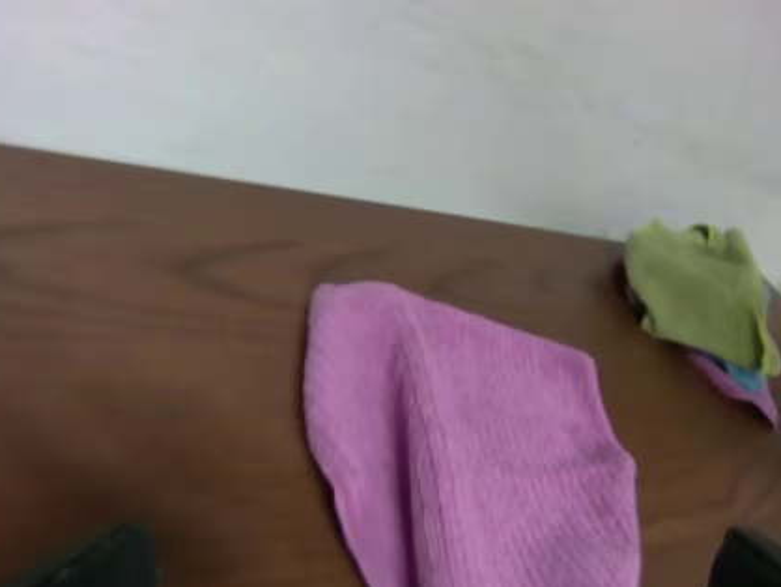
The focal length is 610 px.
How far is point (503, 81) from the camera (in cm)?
54.0
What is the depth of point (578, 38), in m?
0.539
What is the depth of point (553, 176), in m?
0.659
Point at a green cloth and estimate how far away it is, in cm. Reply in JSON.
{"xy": [695, 279], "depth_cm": 59.6}
